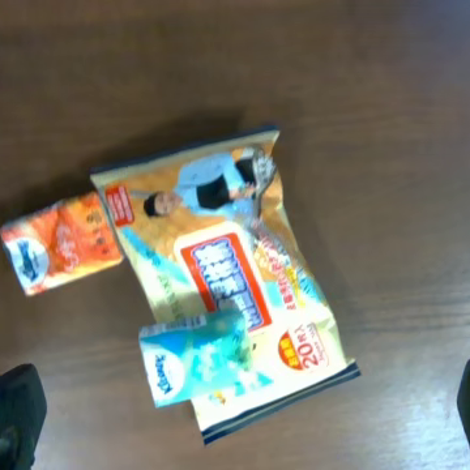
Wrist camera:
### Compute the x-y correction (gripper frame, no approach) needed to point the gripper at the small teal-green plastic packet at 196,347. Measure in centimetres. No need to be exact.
left by 4 centimetres, then down by 12 centimetres

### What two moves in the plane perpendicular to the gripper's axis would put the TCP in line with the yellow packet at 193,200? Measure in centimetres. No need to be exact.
left by 4 centimetres, then down by 3 centimetres

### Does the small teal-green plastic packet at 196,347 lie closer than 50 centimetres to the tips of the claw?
yes

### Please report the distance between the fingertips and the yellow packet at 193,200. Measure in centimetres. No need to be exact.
21 centimetres

